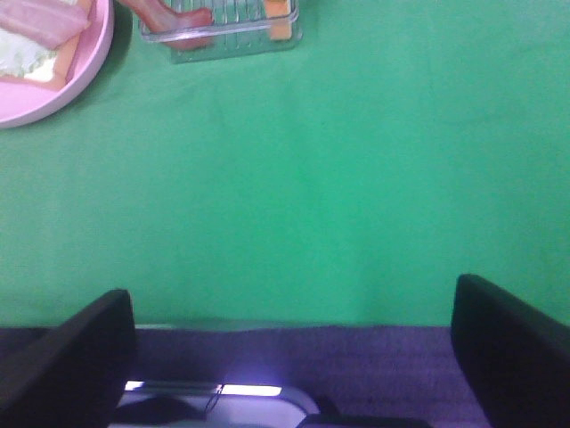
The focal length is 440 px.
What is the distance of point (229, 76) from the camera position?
15.53 inches

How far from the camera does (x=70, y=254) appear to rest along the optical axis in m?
0.375

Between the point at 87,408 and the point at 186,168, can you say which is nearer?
the point at 87,408

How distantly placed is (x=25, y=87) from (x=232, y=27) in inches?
8.10

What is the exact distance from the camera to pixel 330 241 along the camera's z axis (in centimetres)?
34.6

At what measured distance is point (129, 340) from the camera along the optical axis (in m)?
0.116

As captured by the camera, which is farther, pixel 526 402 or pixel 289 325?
pixel 289 325

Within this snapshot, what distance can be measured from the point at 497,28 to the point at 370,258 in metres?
0.218

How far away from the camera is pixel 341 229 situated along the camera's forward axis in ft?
1.139

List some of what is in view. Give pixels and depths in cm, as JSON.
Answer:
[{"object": "plate", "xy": [81, 80], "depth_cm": 39.0}]

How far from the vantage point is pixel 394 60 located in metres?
0.376

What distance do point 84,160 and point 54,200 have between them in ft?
0.139

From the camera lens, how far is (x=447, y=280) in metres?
0.328

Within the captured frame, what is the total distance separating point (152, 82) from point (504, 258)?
325mm

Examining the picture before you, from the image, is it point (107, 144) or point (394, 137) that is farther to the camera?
point (107, 144)

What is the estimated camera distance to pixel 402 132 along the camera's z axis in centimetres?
35.9

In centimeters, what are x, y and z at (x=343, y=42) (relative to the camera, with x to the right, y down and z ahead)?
(5.1, -13.4, 38.7)

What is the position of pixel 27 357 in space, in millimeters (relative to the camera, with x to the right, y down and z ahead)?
(-49, 31, 86)
